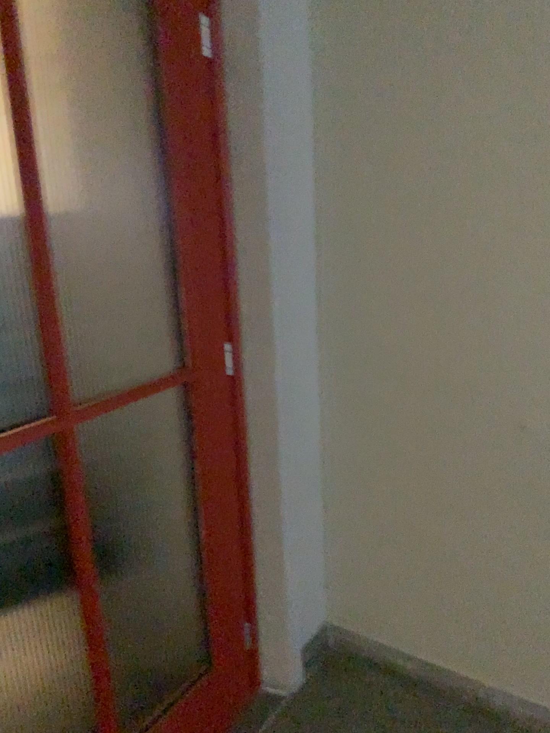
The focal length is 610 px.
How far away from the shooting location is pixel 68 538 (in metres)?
1.27

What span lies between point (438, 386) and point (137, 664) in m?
1.36

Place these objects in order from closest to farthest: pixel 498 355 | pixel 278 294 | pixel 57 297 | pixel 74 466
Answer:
1. pixel 74 466
2. pixel 57 297
3. pixel 498 355
4. pixel 278 294

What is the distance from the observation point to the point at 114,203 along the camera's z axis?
169 cm

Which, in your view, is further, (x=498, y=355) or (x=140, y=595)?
(x=140, y=595)

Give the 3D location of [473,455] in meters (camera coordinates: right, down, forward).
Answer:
(0.55, 0.27, 1.69)

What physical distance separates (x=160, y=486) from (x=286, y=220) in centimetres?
89

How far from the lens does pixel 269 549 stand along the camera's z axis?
1.82 m

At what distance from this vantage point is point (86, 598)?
1.31 metres

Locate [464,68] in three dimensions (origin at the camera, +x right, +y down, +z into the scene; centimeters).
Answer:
(46, -70, 147)

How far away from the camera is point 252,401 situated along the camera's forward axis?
1.68 metres

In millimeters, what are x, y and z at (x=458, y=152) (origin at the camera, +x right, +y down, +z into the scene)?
(464, -520, 1524)

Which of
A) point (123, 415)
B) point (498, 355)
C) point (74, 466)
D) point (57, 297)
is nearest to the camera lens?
point (74, 466)

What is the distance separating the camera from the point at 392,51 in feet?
5.12

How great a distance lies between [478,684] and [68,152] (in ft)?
6.46

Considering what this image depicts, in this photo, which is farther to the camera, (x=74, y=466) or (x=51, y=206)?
(x=51, y=206)

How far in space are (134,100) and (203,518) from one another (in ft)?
3.67

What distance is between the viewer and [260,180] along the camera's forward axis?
1.53m

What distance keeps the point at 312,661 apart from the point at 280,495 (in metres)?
0.65

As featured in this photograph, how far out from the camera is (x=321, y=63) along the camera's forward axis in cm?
167

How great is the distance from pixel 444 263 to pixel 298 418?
62 centimetres

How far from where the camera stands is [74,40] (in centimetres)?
161

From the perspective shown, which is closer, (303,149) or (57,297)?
(57,297)
